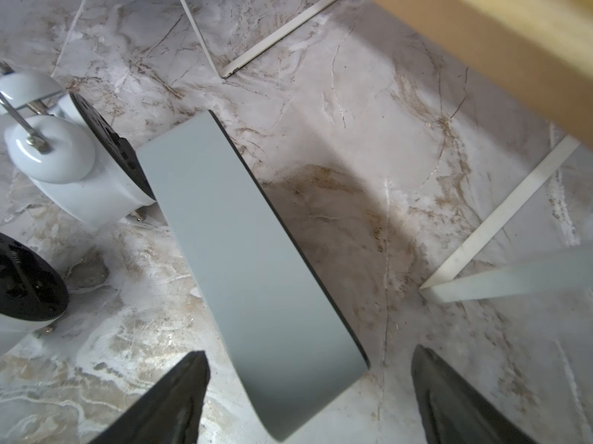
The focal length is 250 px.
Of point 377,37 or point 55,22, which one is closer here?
point 377,37

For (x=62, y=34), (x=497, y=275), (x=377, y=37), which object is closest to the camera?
(x=497, y=275)

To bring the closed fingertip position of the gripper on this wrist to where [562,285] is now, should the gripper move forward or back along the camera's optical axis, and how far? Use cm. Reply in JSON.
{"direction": "back", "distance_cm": 2.5}

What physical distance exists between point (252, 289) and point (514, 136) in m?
0.26

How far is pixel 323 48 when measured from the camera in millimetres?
270

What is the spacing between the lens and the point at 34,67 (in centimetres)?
32.0

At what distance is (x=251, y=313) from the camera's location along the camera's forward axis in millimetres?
96

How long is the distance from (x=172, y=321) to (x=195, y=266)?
0.13 metres

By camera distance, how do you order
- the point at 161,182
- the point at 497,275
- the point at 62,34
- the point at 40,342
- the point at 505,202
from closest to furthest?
the point at 497,275 → the point at 161,182 → the point at 505,202 → the point at 40,342 → the point at 62,34

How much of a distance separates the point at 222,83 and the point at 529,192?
0.998 feet

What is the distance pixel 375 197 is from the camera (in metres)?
0.21

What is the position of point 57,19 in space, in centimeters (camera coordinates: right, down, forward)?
(-31.3, -24.9, 34.4)

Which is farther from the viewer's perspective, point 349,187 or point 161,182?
point 349,187

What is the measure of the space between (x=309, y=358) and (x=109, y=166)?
169 millimetres

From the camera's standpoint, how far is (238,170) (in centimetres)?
11.6

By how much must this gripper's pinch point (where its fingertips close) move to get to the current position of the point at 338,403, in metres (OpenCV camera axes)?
(0.023, 0.065, 0.073)

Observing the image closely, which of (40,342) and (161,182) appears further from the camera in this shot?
(40,342)

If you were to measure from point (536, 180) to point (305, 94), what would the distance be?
21.8cm

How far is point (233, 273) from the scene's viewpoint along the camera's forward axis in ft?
0.33

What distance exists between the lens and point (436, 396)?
0.08 metres

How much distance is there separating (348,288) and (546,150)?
0.20 meters

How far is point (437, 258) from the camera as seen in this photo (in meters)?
0.19

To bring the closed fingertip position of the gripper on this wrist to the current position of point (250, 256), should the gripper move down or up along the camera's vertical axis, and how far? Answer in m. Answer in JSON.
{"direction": "up", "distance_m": 0.037}

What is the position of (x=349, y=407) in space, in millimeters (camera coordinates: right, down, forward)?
(36, 117, 167)

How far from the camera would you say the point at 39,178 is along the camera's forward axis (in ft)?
0.50

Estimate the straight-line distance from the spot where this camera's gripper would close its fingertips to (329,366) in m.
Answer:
0.01

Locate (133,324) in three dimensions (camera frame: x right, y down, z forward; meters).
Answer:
(-0.128, 0.076, 0.206)
